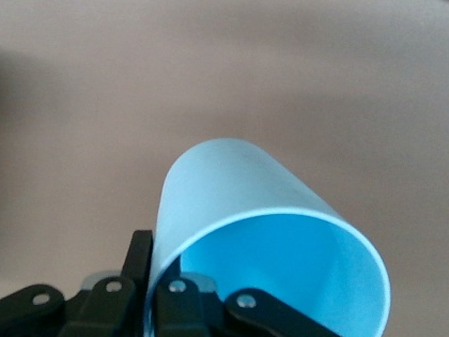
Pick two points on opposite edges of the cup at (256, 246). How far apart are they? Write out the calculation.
Real size: about 6.9 cm
Edge pixels: (152, 252), (369, 241)
Size in pixels = sqrt((369 - 152)^2 + (252 - 241)^2) = 217 px
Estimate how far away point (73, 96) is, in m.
0.406
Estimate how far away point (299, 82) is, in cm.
39.7
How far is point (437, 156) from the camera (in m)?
0.419
